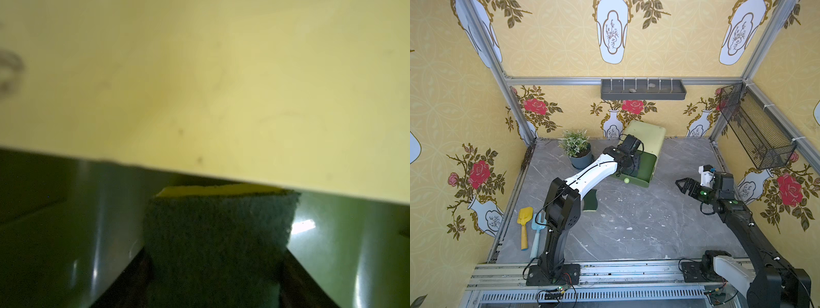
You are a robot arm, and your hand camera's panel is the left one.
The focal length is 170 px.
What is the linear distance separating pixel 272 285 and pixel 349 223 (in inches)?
2.73

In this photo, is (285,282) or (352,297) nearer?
(285,282)

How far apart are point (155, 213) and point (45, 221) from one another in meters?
0.053

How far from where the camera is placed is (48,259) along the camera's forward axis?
82mm

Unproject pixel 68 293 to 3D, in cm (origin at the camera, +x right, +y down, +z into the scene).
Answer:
(-7.0, 6.7, 9.3)

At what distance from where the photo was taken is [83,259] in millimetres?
97

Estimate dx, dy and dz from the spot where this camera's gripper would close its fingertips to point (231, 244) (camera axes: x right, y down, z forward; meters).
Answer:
(0.006, -0.015, -0.029)

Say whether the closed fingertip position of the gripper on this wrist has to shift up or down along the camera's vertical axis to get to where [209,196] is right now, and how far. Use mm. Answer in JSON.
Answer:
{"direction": "up", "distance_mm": 33}

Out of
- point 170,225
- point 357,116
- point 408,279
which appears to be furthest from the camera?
point 408,279

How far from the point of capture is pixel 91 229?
0.097 metres

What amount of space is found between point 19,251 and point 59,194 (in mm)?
22

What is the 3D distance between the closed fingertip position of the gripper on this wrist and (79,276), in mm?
73

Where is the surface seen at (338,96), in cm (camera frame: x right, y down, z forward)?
(2.8, -1.1, 3.4)

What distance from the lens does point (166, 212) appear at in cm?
6.6

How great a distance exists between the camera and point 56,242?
8.5cm

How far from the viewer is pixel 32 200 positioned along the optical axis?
0.238 ft

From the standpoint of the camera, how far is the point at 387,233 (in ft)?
0.327

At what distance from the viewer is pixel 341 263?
4.03 inches

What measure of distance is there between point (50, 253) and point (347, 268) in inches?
6.31

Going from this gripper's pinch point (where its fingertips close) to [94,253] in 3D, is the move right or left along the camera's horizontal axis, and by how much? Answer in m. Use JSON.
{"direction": "left", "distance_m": 0.065}

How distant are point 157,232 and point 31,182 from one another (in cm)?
5.4

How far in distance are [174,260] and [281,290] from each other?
0.047 meters

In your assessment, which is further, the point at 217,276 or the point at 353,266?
the point at 353,266

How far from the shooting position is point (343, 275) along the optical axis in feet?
0.336

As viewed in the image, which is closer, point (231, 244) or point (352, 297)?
point (231, 244)

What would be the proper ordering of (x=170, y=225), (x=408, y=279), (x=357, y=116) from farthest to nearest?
(x=408, y=279), (x=170, y=225), (x=357, y=116)

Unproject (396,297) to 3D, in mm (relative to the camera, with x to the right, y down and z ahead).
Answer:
(111, 77, 96)
